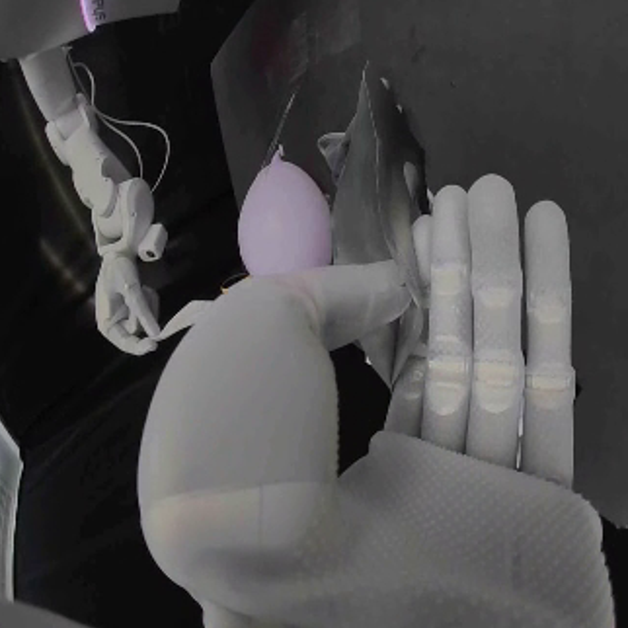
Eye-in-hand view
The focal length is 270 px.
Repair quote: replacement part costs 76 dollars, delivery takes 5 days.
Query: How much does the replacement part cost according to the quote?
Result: The replacement part costs 76 dollars.
Query: Ranking the balloon located at (285, 219) and pixel (591, 379) by distance from the camera, which comes out farther? Answer in a sentence.
Result: Looking at the balloon located at (285, 219) and pixel (591, 379), the one further back is the balloon located at (285, 219).
Query: Hey, which is nearer the camera, pixel (275, 209) or pixel (258, 131)? Answer in a sentence.
Result: Of pixel (275, 209) and pixel (258, 131), the lower depth value goes to pixel (275, 209).
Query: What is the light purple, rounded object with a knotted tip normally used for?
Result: It is normally used as a decoration at parties or as a toy.
Query: what's the real distance the balloon located at (285, 219) to pixel (242, 49)
Answer in a sentence.
Result: Measured in 3D, the distance from the balloon located at (285, 219) to pixel (242, 49) is 45.3 cm.
Query: Between pixel (262, 262) and pixel (270, 84), which is further from where the shot was taken? Answer in a sentence.
Result: Comparing how far pixel (270, 84) and pixel (262, 262) are from the camera, the farther is pixel (270, 84).
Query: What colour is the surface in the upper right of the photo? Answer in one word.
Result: Grey
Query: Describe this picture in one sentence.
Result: A large pale robot hand in the foreground holds a crumpled grey sheet-like item, with a light purple balloon behind its thumb and another robot arm on the left.
